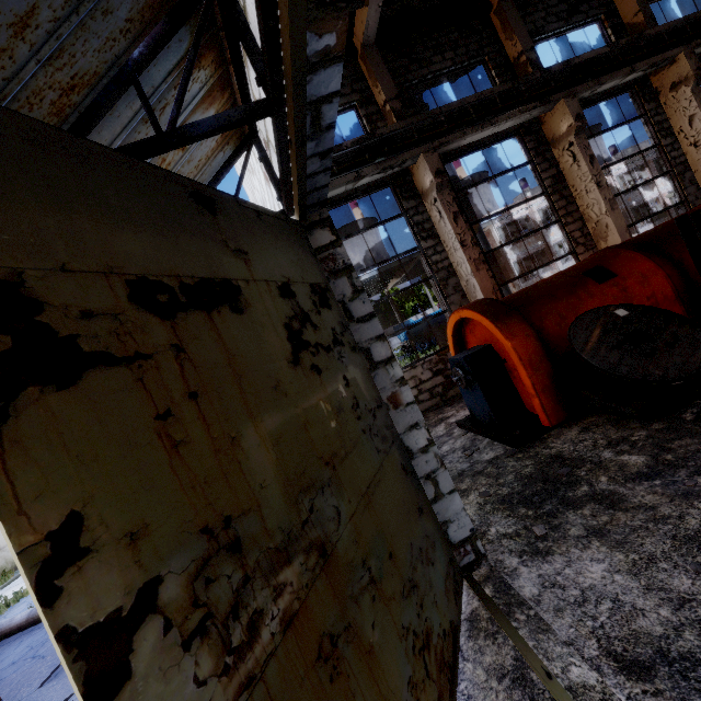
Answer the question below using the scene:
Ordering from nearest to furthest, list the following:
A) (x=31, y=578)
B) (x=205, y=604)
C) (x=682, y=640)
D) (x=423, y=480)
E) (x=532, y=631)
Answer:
(x=31, y=578) → (x=205, y=604) → (x=682, y=640) → (x=532, y=631) → (x=423, y=480)

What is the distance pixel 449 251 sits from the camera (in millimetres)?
10156

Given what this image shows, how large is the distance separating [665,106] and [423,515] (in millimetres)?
15888

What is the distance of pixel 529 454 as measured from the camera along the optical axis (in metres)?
5.21

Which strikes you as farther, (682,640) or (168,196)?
(682,640)

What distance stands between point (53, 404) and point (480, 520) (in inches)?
174

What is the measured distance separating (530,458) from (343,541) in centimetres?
407

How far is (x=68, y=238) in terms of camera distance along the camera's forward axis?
4.34 ft

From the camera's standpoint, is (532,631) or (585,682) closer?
(585,682)

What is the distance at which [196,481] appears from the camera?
4.52 ft

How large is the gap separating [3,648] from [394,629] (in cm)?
1147

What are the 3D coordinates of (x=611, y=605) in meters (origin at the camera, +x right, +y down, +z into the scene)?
(1.91, 1.86, 2.56)

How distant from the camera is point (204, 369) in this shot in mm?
1640

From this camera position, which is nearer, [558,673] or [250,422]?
[250,422]

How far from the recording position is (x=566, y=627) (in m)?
2.57

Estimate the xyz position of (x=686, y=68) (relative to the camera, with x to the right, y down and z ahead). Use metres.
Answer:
(10.19, -8.56, 10.64)

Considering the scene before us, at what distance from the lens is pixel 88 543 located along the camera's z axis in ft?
3.30

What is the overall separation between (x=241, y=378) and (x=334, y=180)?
849 cm

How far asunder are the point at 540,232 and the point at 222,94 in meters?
35.6

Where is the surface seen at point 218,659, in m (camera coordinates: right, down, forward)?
(-0.45, 1.05, 1.19)

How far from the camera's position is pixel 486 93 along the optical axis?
9.70 metres

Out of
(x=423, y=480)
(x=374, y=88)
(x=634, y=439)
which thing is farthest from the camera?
(x=374, y=88)

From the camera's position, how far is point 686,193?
1147cm
